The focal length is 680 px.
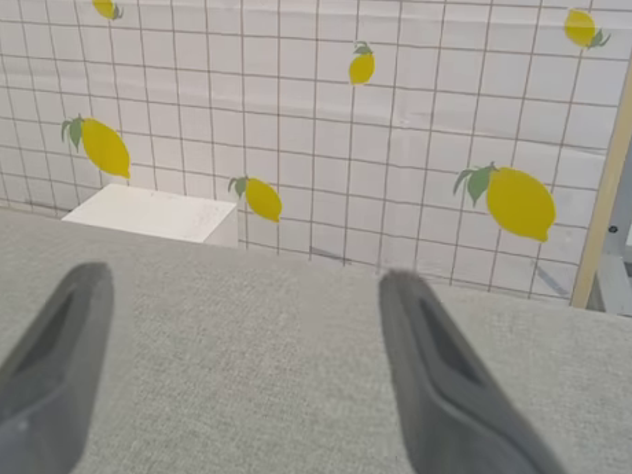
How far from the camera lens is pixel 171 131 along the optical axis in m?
0.949

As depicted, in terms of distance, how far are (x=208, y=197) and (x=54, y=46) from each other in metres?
0.314

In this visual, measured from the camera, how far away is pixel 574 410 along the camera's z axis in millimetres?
305

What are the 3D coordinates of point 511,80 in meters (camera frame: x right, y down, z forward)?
(0.220, -0.177, 0.799)

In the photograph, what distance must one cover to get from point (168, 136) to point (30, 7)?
0.271m

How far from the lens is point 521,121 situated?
81.8 cm

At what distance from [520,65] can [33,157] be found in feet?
2.382

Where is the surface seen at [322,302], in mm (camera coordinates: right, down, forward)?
(3, 36, 370)

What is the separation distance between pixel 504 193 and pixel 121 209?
51.6cm

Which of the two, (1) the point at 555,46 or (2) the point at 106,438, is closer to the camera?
(2) the point at 106,438

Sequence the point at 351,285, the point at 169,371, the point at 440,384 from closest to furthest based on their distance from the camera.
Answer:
the point at 440,384 → the point at 169,371 → the point at 351,285

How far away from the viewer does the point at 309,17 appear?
82.4 centimetres

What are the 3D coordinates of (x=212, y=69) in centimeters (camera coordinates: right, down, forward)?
(-13.6, -22.3, 88.8)

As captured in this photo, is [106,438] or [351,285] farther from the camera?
[351,285]

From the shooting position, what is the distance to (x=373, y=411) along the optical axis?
29.2 centimetres

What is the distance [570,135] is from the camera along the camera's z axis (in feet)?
2.657

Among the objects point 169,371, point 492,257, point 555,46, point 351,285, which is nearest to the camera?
point 169,371

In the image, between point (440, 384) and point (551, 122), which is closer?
point (440, 384)

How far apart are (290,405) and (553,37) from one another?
0.617 m

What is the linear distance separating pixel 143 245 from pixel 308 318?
128mm

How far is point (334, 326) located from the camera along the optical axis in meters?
0.349

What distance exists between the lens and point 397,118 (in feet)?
2.807

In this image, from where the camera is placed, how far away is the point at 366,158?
89.0cm
